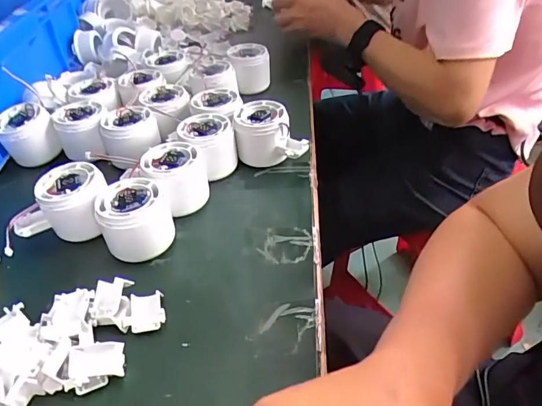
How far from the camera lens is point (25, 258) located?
0.389 m

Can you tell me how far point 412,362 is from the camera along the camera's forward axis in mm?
219

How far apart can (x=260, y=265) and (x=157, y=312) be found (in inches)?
3.52

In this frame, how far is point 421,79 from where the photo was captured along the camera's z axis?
0.625 meters

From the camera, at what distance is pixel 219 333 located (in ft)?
1.064

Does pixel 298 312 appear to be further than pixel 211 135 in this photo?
No

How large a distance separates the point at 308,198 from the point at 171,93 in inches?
8.18

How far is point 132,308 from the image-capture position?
1.097 feet

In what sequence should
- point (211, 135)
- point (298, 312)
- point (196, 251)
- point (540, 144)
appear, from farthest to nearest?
point (540, 144) > point (211, 135) > point (196, 251) > point (298, 312)

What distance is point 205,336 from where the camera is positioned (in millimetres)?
325

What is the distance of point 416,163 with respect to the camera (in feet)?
2.618

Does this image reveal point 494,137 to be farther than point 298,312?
Yes

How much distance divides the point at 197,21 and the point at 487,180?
1.893 feet

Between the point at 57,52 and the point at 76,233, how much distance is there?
0.342 meters

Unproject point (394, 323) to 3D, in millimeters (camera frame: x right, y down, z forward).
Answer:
(73, 72, 271)

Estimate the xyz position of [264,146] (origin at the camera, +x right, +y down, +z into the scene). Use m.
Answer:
(-0.006, -0.059, 0.466)

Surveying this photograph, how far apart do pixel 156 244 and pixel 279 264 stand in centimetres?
10.6

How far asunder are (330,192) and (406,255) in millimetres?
536

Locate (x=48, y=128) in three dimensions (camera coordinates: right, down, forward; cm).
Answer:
(-24.4, -8.3, 49.9)

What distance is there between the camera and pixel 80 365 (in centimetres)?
29.5

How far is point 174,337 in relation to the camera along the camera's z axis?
32.4cm

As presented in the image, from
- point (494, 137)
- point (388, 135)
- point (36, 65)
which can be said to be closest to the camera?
point (36, 65)

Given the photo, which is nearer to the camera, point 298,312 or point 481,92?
point 298,312
